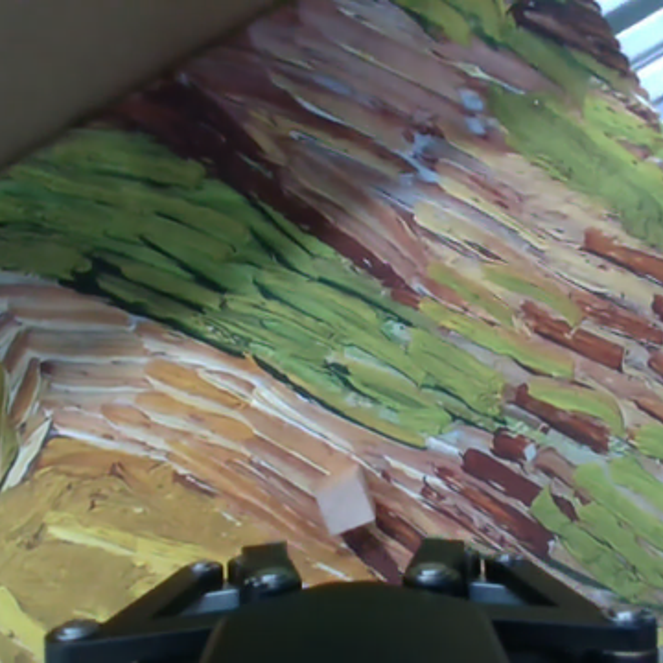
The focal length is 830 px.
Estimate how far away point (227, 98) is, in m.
0.339
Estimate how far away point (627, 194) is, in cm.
34.4
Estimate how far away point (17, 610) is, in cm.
35.1
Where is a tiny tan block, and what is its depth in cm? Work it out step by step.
Location: (343, 494)
Edges: (335, 471), (353, 527)
Span in the image = √((353 - 335)² + (527 - 471)²) = 59 px
Real span ≈ 2.3 cm
Depth = focal length × real span / span in the image = 830 × 2.3 / 59 = 32.4 cm
